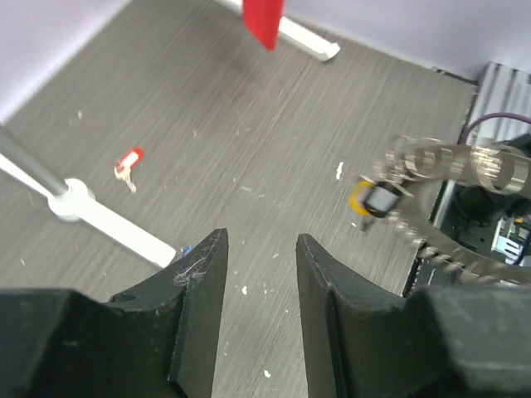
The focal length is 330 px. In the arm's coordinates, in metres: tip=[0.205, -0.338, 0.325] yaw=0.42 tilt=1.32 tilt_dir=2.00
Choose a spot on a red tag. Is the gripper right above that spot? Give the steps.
Red tag: pixel (133, 157)
Where the gripper would land: (267, 313)
Gap right in the image ≈ -0.219 m
Gap up in the image ≈ 0.238 m
Image right, in the arm's axes = (cos(yaw), sin(yaw)) = (cos(0.42), sin(0.42)) = (0.913, 0.408)
Image up, in the arm's axes = (-sin(yaw), cos(yaw)) = (-0.408, 0.913)
Move = gap right × image right + gap up × image up = -0.219 × (0.913, 0.408) + 0.238 × (-0.408, 0.913) = (-0.297, 0.128) m
Goal = tip + move = (0.205, -0.338) + (-0.297, 0.128) = (-0.092, -0.210) m
Distance to move = √((-0.297)² + 0.128²) = 0.323 m
Lined up (within 0.02 m)? 0.323 ≥ 0.02, so no
